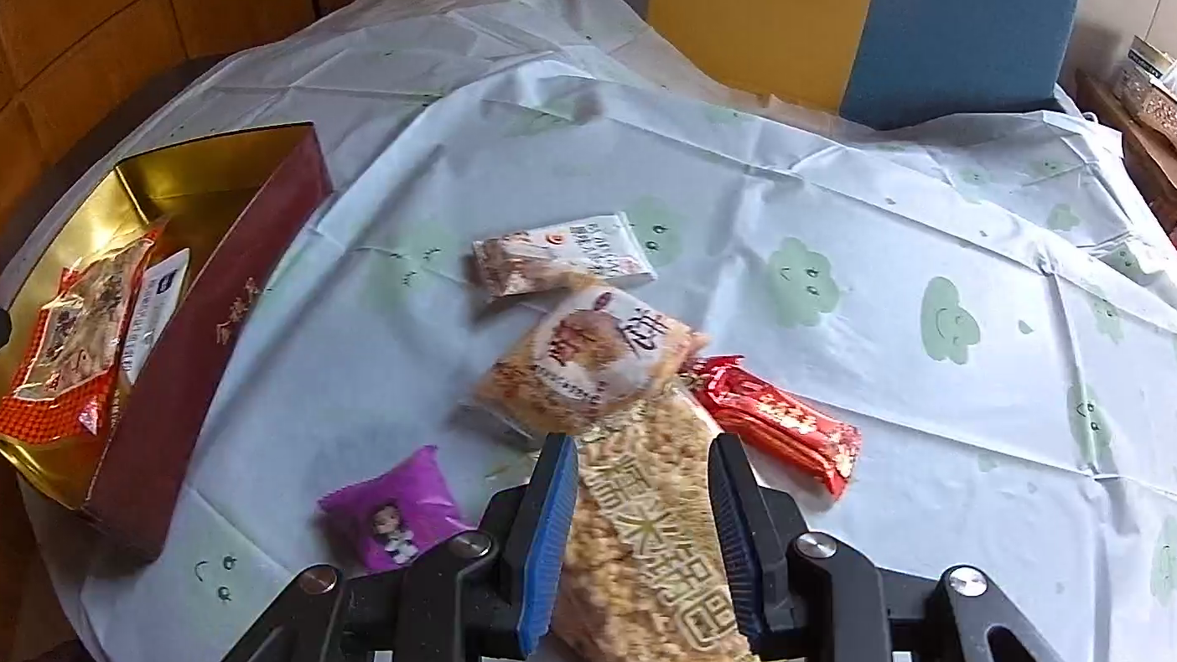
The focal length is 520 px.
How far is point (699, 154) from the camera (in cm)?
34.7
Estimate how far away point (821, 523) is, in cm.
19.5
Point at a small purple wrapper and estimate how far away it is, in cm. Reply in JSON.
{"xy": [394, 516], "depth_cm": 15.1}
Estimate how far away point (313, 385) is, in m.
0.210
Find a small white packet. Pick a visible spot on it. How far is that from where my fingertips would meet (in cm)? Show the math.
Where the fingertips would meet: at (645, 451), depth ≈ 12.9 cm
Small white packet: at (543, 259), depth ≈ 25.2 cm
Forward = object depth - fingertip depth = 25.2 - 12.9 = 12.3 cm
Right of the fingertips ≈ -4.9 cm
Down from the fingertips ≈ -6.1 cm
Total distance = √(forward² + right² + down²) = √(12.3² + (-4.9)² + (-6.1)²) = 14.6 cm
